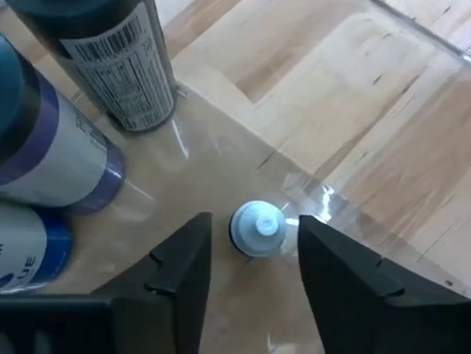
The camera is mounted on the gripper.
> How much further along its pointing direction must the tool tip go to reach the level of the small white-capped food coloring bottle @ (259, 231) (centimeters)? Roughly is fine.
Roughly 1cm
